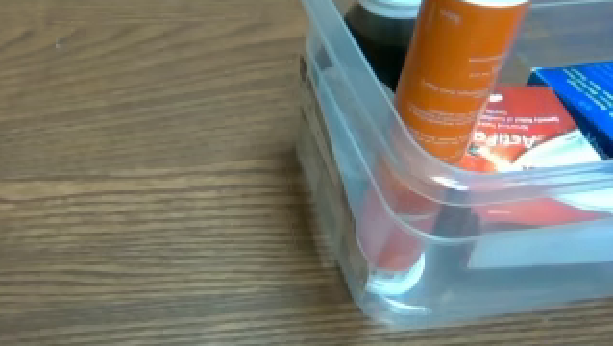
Prompt: How far away from the viewer does the orange tube at <456, 62> sit? Measure in centimeters. Leave out the unit.
Response: 18.2

Prompt: the depth at the surface at <462, 316>? Measure in centimeters. Leave out the unit.
Response: 25.3

Prompt: Please report the distance between the lens and the surface at <343, 81>. Measure in centimeters. Leave out the unit.
Response: 21.4

Prompt: What depth would a depth sensor at the camera report for the surface at <560, 106>? Measure in centimeters. Leave out the unit.
Response: 31.4

